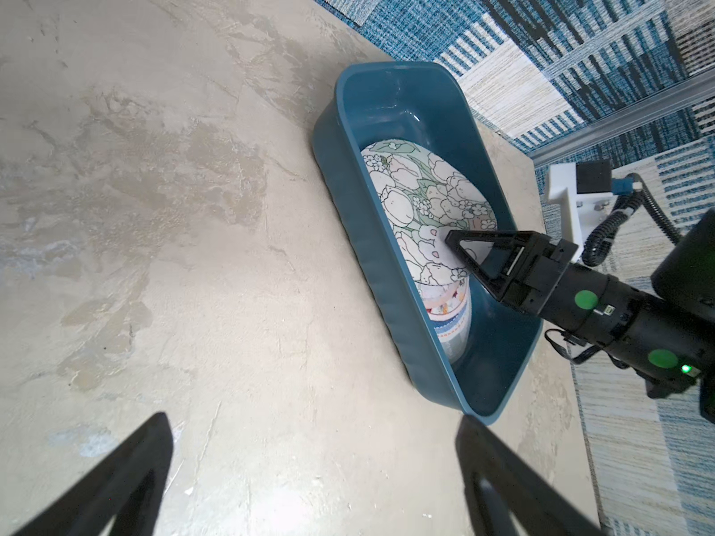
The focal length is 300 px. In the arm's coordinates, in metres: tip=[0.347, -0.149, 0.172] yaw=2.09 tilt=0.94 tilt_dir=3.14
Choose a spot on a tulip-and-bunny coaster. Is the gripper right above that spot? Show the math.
Tulip-and-bunny coaster: pixel (417, 199)
Going straight down, the gripper lands at: (203, 393)
Offset right in the image ≈ 0.206 m
Offset up in the image ≈ 0.187 m
Image right, in the arm's axes = (cos(yaw), sin(yaw)) = (cos(2.09), sin(2.09)) = (-0.496, 0.868)
Image up, in the arm's axes = (-sin(yaw), cos(yaw)) = (-0.868, -0.496)
Move = offset right × image right + offset up × image up = 0.206 × (-0.496, 0.868) + 0.187 × (-0.868, -0.496) = (-0.264, 0.086) m
Target = tip + move = (0.347, -0.149) + (-0.264, 0.086) = (0.083, -0.063) m
Length of the move = √((-0.264)² + 0.086²) = 0.278 m
Lined up (within 0.02 m)? 0.278 ≥ 0.02, so no
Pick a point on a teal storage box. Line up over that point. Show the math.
Teal storage box: pixel (394, 107)
Going straight down, the gripper lands at: (203, 393)
Offset right in the image ≈ 0.196 m
Offset up in the image ≈ 0.317 m
Image right, in the arm's axes = (cos(yaw), sin(yaw)) = (cos(2.09), sin(2.09)) = (-0.496, 0.868)
Image up, in the arm's axes = (-sin(yaw), cos(yaw)) = (-0.868, -0.496)
Move = offset right × image right + offset up × image up = 0.196 × (-0.496, 0.868) + 0.317 × (-0.868, -0.496) = (-0.372, 0.013) m
Target = tip + move = (0.347, -0.149) + (-0.372, 0.013) = (-0.025, -0.136) m
Length of the move = √((-0.372)² + 0.013²) = 0.372 m
Already lined up (within 0.02 m)? 0.372 ≥ 0.02, so no
